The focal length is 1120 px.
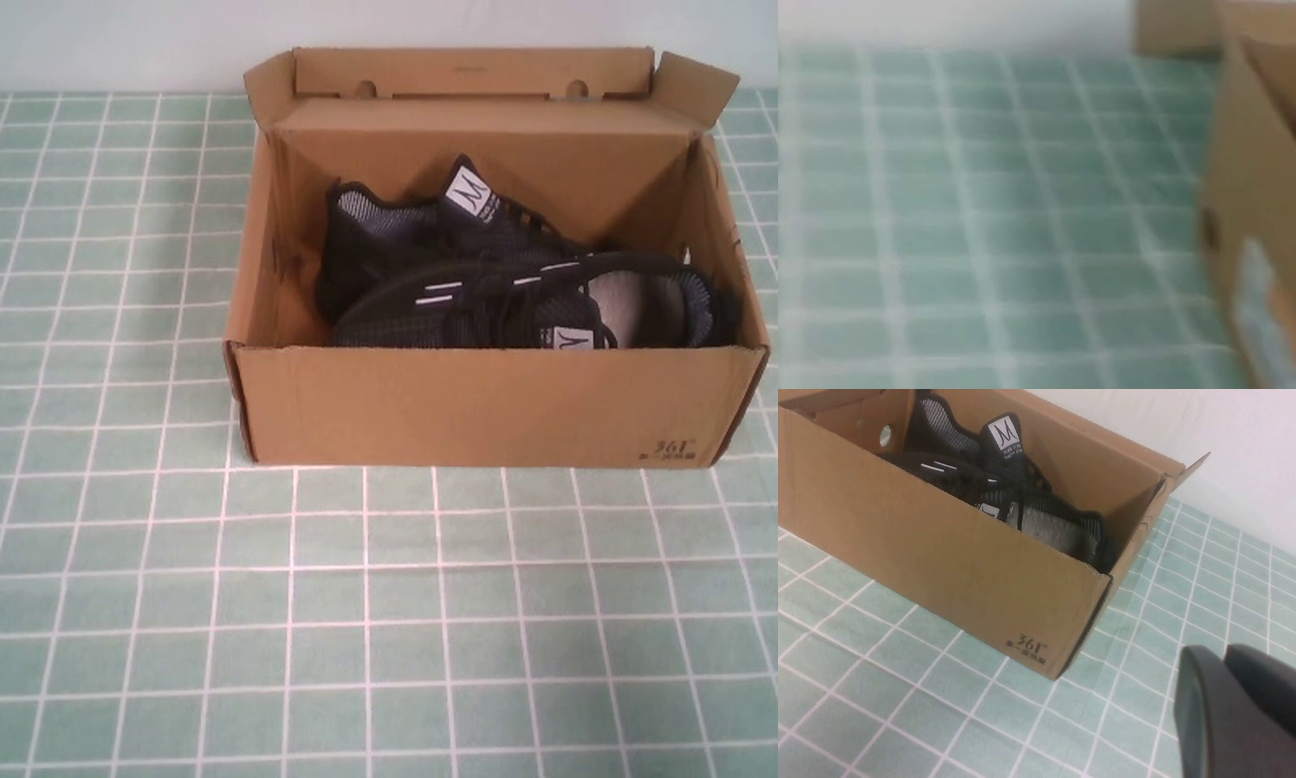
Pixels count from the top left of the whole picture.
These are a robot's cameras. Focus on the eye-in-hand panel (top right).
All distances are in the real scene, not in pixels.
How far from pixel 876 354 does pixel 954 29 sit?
0.317 metres

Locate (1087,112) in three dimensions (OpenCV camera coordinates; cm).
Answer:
(3.3, -5.4, 73.4)

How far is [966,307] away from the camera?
1.838 ft

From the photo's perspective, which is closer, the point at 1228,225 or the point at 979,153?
the point at 1228,225

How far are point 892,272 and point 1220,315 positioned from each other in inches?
6.65

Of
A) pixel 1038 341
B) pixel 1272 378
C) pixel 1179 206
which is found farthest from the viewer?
pixel 1179 206

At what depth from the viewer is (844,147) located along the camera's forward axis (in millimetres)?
676

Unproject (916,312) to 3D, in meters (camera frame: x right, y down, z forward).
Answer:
(-0.059, 0.058, 0.556)

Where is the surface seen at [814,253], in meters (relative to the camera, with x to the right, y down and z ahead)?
(-0.114, 0.031, 0.589)

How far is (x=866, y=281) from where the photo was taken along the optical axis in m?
0.573

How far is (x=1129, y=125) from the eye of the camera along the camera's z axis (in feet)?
2.376

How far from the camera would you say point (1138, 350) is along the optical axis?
0.541m

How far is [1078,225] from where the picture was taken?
626 millimetres

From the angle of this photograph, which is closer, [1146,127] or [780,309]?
[780,309]

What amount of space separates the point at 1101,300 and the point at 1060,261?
3.7 centimetres

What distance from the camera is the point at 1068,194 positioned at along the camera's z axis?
65.2 cm

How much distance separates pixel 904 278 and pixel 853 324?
0.042 metres

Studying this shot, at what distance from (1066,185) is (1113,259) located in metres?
0.075

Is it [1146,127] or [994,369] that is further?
[1146,127]

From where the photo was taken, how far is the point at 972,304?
1.847 ft

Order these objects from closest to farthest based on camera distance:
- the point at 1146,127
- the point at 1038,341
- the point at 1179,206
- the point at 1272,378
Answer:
the point at 1272,378, the point at 1038,341, the point at 1179,206, the point at 1146,127

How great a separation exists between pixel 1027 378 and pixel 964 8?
33.4 cm

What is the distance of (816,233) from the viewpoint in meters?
0.603
